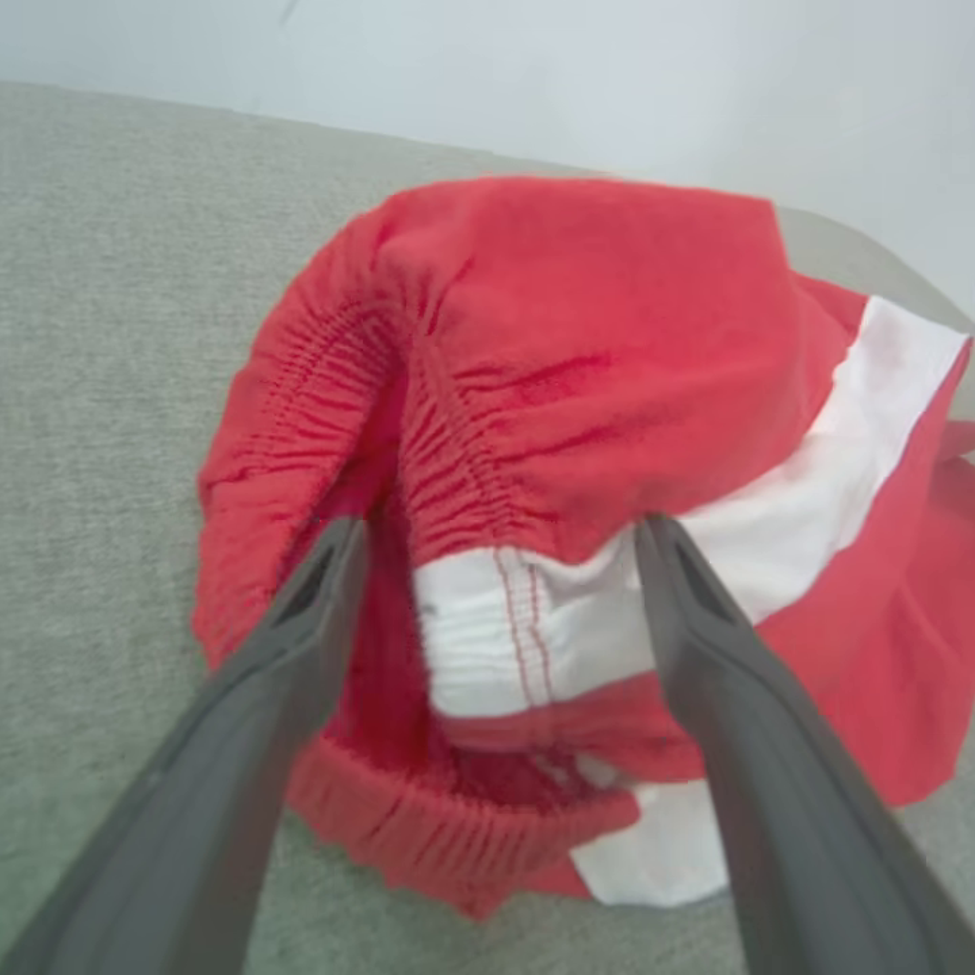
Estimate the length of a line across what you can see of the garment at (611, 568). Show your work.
Real size: about 13.6 cm
Edges: (598, 900), (627, 181)
Apparent size = sqrt((627 - 598)^2 + (900 - 181)^2) = 720 px
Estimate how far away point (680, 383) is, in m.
0.113
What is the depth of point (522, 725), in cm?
10.8
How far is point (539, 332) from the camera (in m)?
0.108
